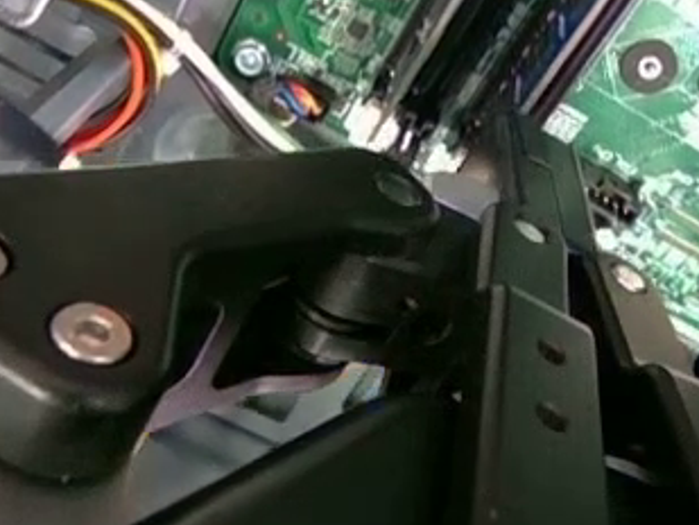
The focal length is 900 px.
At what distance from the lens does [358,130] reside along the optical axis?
0.202 metres

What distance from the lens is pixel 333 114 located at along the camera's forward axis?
20.1 cm

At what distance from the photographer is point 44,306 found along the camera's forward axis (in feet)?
0.254

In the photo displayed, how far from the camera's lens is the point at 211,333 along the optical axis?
0.104m

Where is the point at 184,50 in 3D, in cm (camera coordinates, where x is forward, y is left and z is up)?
(18.5, 3.3, 4.3)

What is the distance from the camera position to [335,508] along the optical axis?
0.245 feet

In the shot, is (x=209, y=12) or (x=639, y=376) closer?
(x=639, y=376)

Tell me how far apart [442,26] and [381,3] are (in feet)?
0.075

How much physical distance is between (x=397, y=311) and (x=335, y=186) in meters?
0.018

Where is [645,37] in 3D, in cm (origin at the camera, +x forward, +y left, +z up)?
(17.9, -6.1, 4.7)

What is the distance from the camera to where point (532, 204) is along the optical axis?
0.134m

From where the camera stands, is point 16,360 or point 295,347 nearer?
point 16,360

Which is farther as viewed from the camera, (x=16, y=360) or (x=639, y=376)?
(x=639, y=376)

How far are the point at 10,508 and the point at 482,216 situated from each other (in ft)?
0.247

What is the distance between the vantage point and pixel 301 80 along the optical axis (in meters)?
0.197

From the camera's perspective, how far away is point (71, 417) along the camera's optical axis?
72 mm

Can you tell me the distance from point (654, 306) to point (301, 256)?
0.053 m

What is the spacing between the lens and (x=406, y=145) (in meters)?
0.188

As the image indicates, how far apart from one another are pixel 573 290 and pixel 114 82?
9.7 centimetres

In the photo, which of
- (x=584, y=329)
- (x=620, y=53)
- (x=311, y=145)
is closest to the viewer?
(x=584, y=329)

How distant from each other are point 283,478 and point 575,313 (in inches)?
2.43

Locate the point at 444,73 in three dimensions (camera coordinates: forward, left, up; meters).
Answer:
(0.182, -0.020, 0.039)

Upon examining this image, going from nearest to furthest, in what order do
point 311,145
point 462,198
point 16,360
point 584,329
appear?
point 16,360 → point 584,329 → point 462,198 → point 311,145
